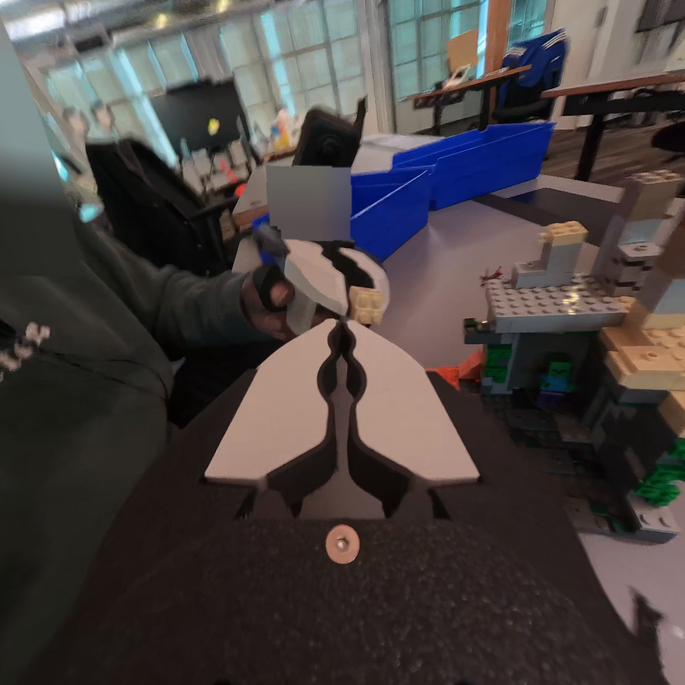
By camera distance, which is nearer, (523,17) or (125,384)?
(125,384)

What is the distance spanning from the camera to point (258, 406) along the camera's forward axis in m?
0.082

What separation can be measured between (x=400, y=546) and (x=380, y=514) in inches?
6.66

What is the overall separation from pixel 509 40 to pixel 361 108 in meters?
3.431

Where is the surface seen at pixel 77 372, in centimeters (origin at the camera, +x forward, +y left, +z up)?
(21.1, 19.4, -2.2)

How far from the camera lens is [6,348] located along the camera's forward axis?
0.574ft

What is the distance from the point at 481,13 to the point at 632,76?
5462 millimetres

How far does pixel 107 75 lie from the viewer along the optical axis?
4616 millimetres

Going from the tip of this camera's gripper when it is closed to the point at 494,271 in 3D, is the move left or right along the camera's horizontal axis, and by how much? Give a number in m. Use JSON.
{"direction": "right", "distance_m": 0.212}

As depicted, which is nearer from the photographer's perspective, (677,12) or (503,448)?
(503,448)

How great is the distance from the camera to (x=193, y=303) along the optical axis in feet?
1.107

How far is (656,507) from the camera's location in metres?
0.155

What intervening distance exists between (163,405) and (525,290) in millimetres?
321

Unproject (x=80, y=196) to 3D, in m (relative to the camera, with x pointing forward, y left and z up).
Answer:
(3.571, 3.256, 1.820)

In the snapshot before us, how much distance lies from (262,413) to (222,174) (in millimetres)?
6009

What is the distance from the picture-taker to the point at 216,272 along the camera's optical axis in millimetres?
1321

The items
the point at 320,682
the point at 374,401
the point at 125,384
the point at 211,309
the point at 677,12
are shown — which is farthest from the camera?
the point at 677,12

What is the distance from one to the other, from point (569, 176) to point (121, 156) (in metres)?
3.542

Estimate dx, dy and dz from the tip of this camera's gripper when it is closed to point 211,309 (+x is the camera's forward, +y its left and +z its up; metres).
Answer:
(0.181, 0.149, 0.029)

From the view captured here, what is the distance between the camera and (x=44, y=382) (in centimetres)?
18.7

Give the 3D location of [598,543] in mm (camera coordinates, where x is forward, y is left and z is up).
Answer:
(161, -143, -112)

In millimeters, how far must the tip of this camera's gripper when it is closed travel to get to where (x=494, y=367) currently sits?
144

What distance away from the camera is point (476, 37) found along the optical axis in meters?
2.470

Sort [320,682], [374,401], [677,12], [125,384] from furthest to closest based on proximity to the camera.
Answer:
[677,12]
[125,384]
[374,401]
[320,682]

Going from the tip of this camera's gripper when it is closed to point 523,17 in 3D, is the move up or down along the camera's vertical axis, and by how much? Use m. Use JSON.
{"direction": "up", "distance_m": 4.762}

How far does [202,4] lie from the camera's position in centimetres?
429.9
